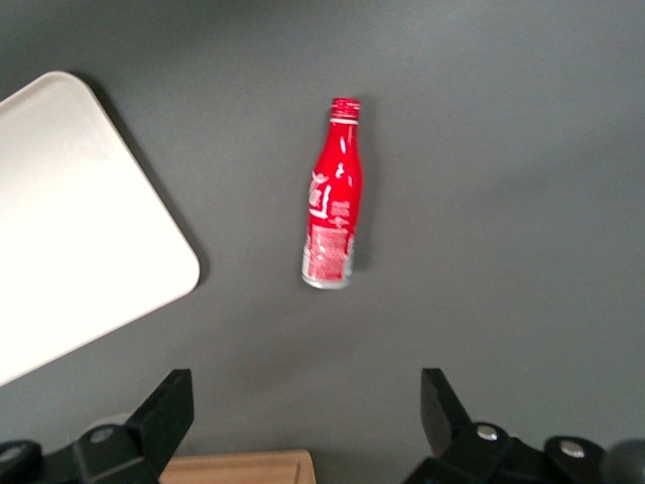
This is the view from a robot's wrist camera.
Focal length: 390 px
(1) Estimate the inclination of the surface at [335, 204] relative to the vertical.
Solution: 82 deg.
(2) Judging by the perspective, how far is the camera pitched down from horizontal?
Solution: 74 deg.
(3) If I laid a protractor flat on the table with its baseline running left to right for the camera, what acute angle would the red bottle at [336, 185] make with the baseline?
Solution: 84 deg.
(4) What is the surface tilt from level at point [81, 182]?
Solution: 0 deg.
